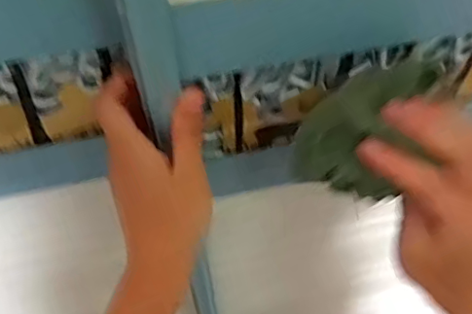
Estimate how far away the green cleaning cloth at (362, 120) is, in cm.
30.8
